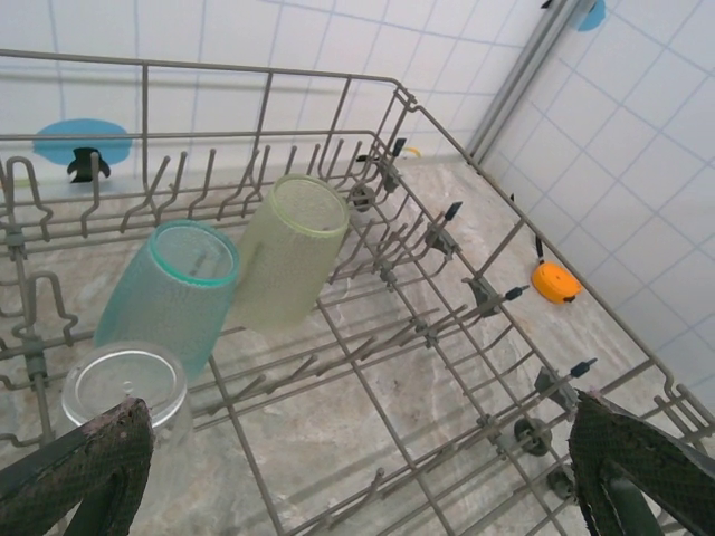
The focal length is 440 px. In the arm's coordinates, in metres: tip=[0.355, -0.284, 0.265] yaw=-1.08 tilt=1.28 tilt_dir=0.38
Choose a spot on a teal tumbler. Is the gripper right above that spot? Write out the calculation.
Teal tumbler: pixel (169, 293)
Going straight down, the gripper lands: below the picture
Gap right in the picture: about -0.071 m
Gap up in the picture: about 0.120 m
Picture right, in the arm's axes = (cos(yaw), sin(yaw)) = (cos(-1.08), sin(-1.08)) = (0.471, -0.882)
Picture up, in the arm's axes = (-sin(yaw), cos(yaw)) = (0.882, 0.471)
Move = gap right * picture right + gap up * picture up = -0.071 * (0.471, -0.882) + 0.120 * (0.882, 0.471) = (0.072, 0.119) m
Target = tip + move = (0.355, -0.284) + (0.072, 0.119) = (0.427, -0.165) m
Distance to move = sqrt(0.072^2 + 0.119^2) = 0.139 m
Lined up (within 0.02 m)? 0.139 >= 0.02, so no
